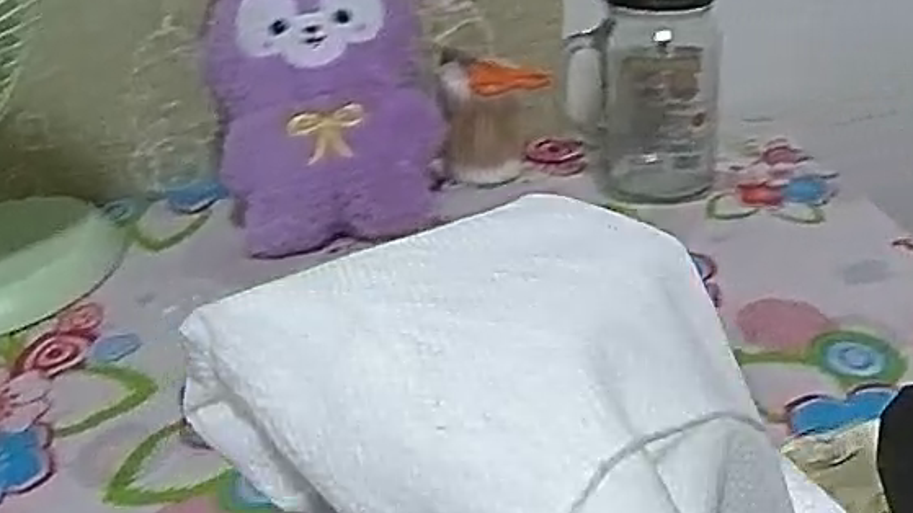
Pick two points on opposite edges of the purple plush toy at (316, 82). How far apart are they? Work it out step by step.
Physical span ~ 12.6 cm
Opposite edges: (218, 99), (416, 65)
Span in the image = sqrt((416 - 218)**2 + (99 - 65)**2) = 201 px
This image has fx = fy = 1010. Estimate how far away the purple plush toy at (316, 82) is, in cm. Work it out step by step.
Depth = focal length * physical span / span in the image = 1010 * 12.6 / 201 = 63.3 cm
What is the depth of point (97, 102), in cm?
66.5
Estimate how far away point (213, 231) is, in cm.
64.1
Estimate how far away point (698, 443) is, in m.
0.11
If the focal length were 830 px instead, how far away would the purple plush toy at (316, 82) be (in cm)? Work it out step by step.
Depth = focal length * physical span / span in the image = 830 * 12.6 / 201 = 52.0 cm
